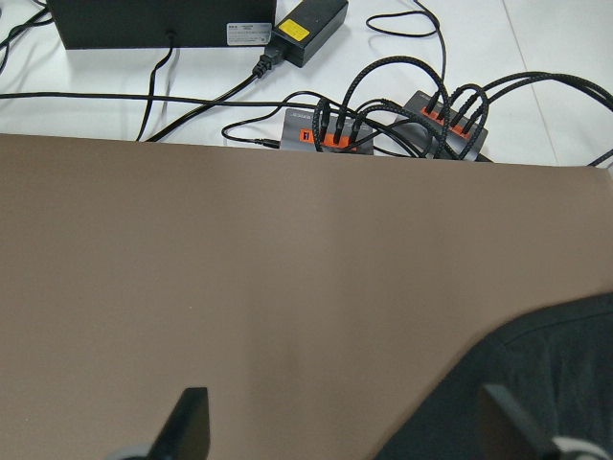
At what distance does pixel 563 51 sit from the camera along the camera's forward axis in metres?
0.541

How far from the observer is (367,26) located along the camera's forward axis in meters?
0.507

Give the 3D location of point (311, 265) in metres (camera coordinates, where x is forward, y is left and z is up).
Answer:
(0.309, -0.003, -0.023)

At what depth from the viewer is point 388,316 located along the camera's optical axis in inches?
11.89

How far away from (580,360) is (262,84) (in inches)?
14.09

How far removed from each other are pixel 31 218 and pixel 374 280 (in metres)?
0.233

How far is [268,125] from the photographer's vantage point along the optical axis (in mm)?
421

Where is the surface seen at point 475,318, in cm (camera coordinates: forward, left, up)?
(31.2, -11.8, -6.0)

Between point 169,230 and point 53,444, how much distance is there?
0.139m

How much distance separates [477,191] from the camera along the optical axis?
0.359 meters

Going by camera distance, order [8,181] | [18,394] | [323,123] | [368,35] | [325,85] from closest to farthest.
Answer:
[18,394] < [8,181] < [323,123] < [325,85] < [368,35]

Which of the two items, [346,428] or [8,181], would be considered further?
[8,181]

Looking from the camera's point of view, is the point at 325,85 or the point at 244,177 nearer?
the point at 244,177

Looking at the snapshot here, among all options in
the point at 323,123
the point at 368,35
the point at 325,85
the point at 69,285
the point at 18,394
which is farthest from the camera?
the point at 368,35

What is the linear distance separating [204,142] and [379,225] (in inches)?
7.12

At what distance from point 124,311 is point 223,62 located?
28.0 cm

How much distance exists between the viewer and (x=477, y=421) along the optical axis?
0.277 metres

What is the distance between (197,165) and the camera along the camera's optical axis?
32.7cm

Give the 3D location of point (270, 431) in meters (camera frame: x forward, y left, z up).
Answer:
(0.257, 0.021, -0.115)

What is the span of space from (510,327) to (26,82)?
454 mm

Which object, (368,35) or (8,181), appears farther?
(368,35)

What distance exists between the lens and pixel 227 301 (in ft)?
0.949

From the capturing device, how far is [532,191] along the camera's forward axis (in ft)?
1.205
